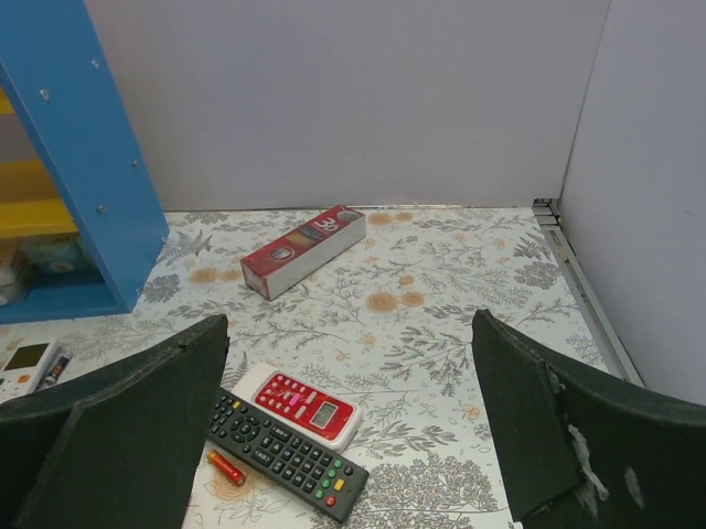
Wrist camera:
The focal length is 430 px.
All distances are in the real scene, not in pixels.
The segment joining the spot at [161, 315] and the spot at [545, 482] has a length of 21.7 inches.
Straight-line distance, the spot at [683, 273] to the spot at [88, 406]: 19.9 inches.
From the look of it, the spot at [546, 150] is 27.3 inches from the camera.
